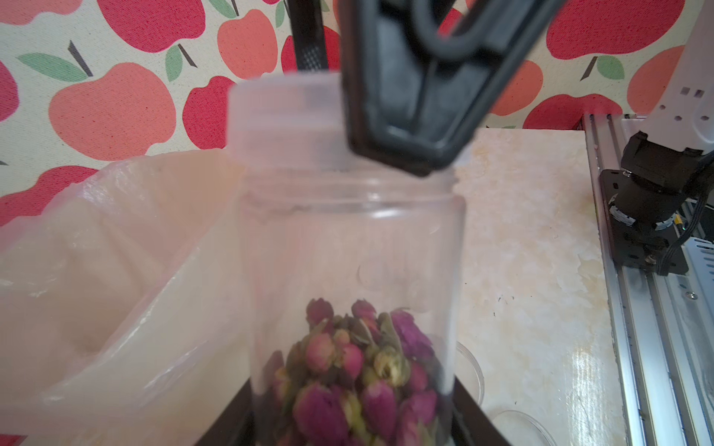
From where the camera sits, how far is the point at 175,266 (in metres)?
0.150

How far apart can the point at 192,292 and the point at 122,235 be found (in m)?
0.206

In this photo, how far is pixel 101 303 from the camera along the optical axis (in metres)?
0.254

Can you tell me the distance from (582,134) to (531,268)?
0.379 meters

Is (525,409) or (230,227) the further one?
(525,409)

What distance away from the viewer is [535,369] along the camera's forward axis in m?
0.295

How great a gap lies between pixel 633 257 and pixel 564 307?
0.416 ft

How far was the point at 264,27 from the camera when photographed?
66.5cm

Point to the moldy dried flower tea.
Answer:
(356, 371)

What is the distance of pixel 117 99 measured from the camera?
44.3 centimetres

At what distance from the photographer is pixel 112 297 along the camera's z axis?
0.862 ft

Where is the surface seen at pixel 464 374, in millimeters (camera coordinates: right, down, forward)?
(138, 179, 307)

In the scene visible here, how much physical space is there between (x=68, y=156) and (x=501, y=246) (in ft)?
2.355

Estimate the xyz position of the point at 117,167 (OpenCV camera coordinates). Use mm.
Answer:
(-260, -54, 276)

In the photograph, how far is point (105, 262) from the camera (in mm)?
261

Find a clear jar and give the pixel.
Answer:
[351, 246]

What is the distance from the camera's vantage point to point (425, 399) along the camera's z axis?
7.7 cm

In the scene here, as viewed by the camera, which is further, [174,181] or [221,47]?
[221,47]

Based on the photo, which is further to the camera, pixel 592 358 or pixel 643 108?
pixel 643 108
